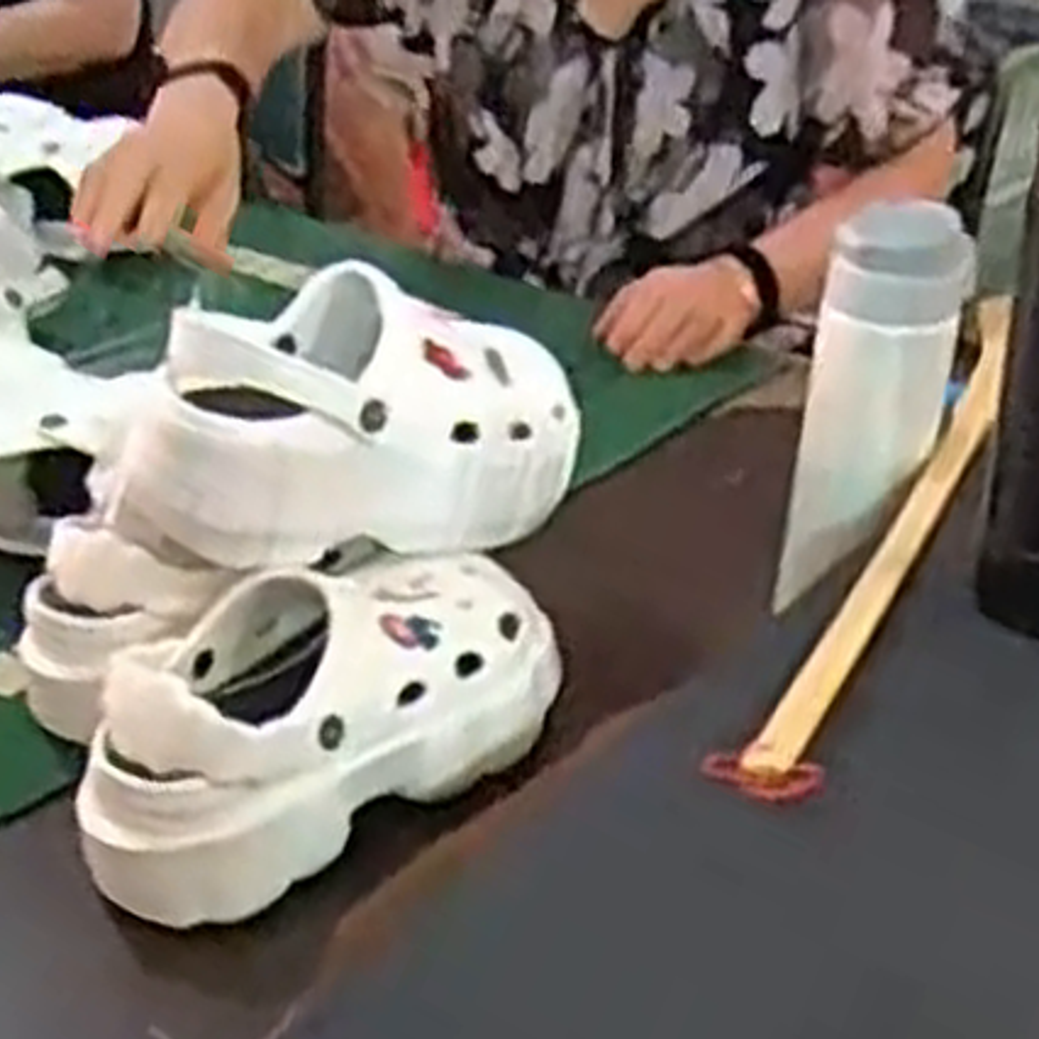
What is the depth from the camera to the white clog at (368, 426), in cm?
89.3
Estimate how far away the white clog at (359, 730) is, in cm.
83.1
